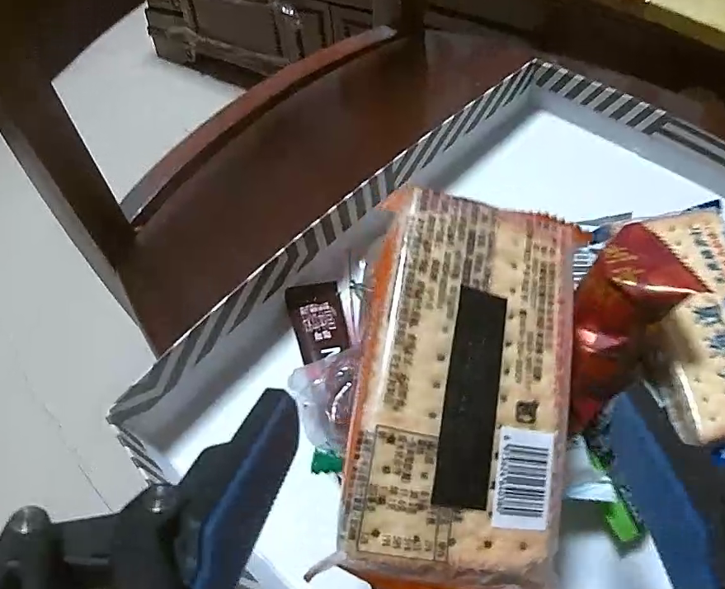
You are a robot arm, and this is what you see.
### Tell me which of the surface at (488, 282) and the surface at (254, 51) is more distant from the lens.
surface at (254, 51)

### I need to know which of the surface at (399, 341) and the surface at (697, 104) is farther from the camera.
surface at (697, 104)

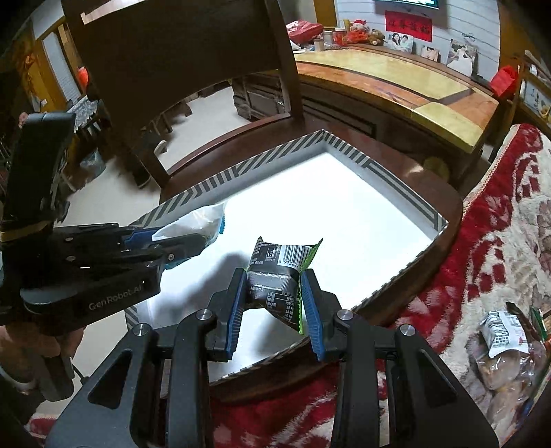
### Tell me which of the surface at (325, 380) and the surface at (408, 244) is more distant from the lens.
surface at (408, 244)

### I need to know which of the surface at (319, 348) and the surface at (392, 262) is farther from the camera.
surface at (392, 262)

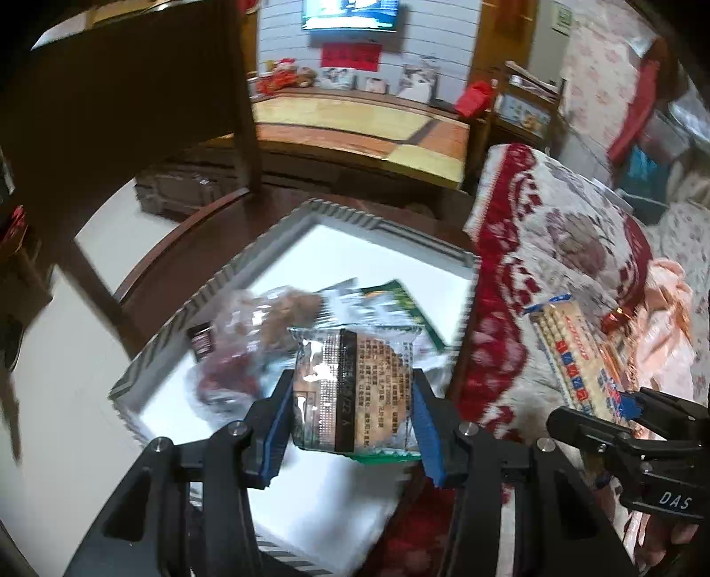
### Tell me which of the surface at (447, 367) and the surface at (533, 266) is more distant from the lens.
surface at (533, 266)

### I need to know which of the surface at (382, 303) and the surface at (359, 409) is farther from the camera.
surface at (382, 303)

